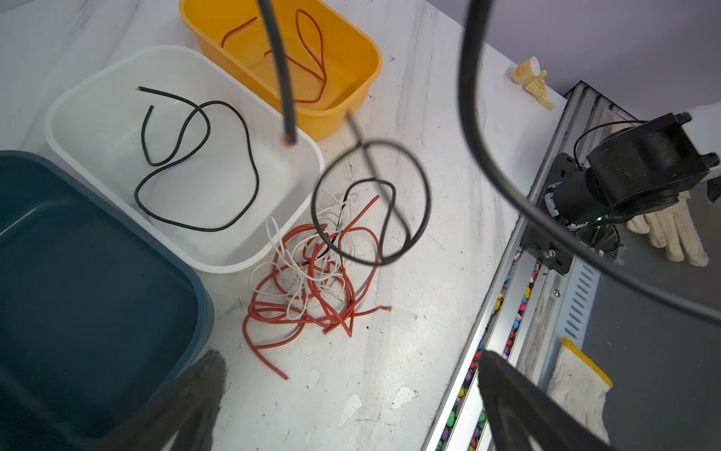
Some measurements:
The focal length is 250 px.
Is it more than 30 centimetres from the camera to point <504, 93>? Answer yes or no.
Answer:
yes
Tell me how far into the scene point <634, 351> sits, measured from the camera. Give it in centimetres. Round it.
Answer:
33
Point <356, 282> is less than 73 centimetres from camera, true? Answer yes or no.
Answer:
yes
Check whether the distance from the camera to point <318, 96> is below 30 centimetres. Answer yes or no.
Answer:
no
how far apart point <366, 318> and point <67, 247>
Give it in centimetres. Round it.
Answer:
31
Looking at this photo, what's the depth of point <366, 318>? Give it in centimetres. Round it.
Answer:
29
